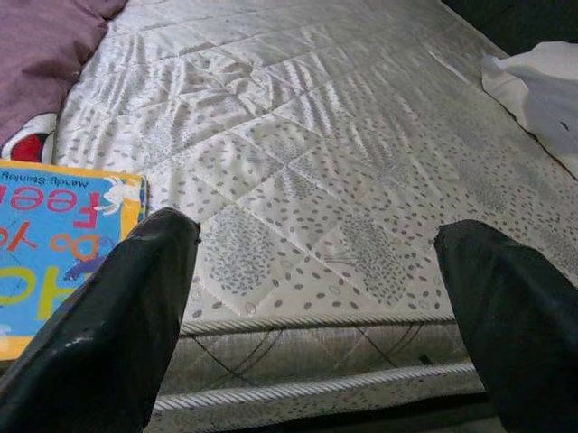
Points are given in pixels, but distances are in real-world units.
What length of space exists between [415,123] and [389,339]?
43.4cm

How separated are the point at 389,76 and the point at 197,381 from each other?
70.4 cm

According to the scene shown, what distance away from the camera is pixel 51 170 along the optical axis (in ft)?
1.137

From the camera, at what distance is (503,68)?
0.836 metres

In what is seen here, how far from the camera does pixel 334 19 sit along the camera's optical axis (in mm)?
950

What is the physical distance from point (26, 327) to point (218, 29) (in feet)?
2.089

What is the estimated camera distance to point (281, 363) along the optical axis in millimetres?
318

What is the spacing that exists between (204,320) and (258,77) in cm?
44.9

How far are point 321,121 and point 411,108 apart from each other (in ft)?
0.738

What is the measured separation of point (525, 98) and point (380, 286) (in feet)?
2.169

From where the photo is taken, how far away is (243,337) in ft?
0.998

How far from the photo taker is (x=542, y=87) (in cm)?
75.0

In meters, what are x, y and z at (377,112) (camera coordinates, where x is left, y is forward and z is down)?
(-0.152, 0.640, -0.176)

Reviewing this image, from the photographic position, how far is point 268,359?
313mm

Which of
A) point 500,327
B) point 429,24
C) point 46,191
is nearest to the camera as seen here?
point 500,327

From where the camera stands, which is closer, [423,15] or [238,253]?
[238,253]

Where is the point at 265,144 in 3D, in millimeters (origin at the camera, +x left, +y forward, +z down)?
(32, 488, -90)

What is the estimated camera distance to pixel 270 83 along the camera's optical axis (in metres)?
0.613

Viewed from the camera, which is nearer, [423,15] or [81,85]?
[81,85]

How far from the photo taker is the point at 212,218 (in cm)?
37.8

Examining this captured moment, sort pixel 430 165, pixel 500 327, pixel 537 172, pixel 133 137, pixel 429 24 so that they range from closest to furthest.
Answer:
pixel 500 327
pixel 133 137
pixel 430 165
pixel 537 172
pixel 429 24

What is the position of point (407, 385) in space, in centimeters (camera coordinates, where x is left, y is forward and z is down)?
(-12.8, 39.8, 18.9)

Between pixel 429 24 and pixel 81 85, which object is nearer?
pixel 81 85
